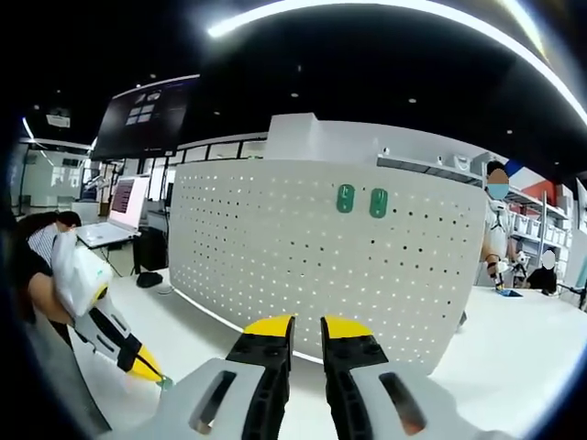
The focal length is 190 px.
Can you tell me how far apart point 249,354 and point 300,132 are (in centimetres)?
305.7

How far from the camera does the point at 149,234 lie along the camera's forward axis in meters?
1.963

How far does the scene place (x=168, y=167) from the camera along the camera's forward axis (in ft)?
15.645

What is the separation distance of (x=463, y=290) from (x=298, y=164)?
1.162 ft

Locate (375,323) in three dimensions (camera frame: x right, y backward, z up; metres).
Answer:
(0.119, -0.278, -0.164)

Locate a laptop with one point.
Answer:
(101, 234)

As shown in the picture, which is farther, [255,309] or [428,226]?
[255,309]

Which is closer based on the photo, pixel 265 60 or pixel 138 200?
pixel 138 200

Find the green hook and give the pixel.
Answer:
(163, 382)

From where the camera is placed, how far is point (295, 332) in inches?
12.90

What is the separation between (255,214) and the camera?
350 millimetres

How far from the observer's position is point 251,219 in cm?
35.3

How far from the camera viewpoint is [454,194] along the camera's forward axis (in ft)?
0.758

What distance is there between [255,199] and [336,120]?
2.978m

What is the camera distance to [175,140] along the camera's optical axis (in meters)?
0.520

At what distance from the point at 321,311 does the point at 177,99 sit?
826 millimetres

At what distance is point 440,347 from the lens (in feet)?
0.761

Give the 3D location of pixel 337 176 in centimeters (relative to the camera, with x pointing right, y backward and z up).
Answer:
(5.4, -29.5, 7.5)

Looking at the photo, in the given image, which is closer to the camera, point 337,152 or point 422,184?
point 422,184
